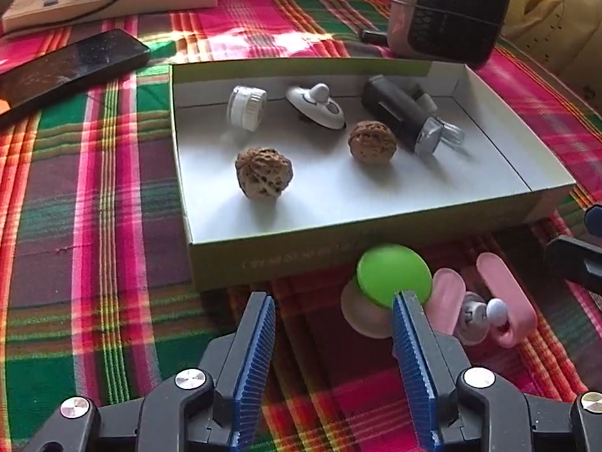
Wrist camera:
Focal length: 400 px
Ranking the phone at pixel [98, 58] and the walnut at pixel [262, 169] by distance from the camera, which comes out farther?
the phone
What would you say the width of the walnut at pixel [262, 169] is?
about 0.028 m
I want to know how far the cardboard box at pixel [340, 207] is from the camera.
about 0.220 m
